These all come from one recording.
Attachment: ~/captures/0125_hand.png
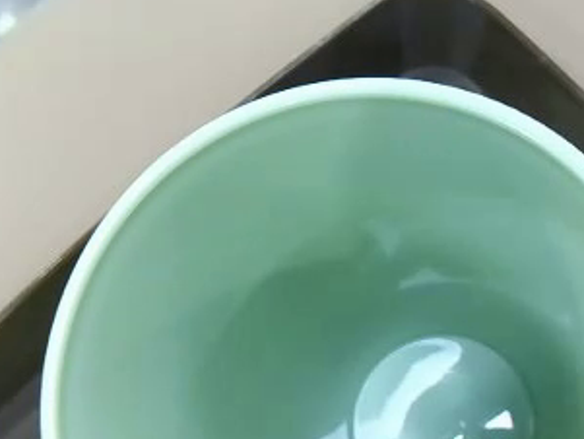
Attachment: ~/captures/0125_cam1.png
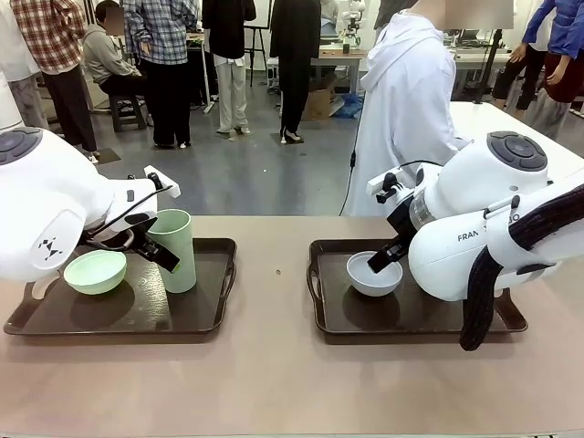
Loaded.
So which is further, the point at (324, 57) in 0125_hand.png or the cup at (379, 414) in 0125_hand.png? The point at (324, 57) in 0125_hand.png is the more distant one.
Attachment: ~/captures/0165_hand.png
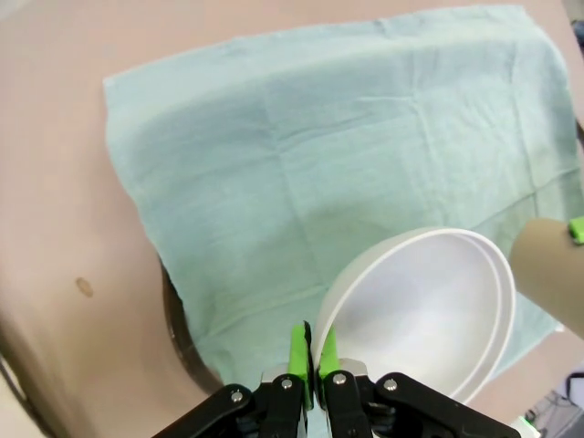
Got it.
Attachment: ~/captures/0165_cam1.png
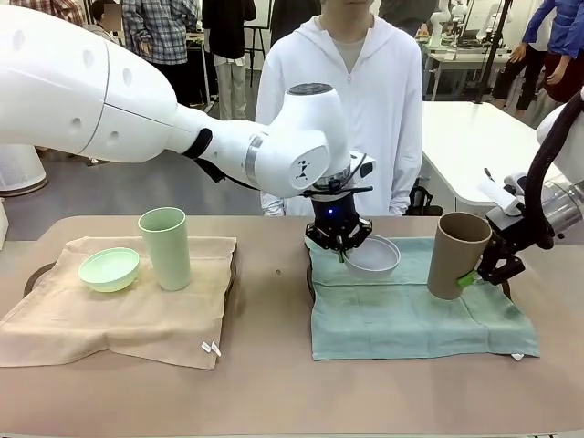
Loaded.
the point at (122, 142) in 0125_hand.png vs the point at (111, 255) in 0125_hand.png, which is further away The more distant is the point at (122, 142) in 0125_hand.png.
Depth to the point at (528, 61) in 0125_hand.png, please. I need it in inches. 10.1 in from the camera.
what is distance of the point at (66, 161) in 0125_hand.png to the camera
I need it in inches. That's 11.3 in.
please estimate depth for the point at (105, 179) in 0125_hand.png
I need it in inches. Around 11.0 in.
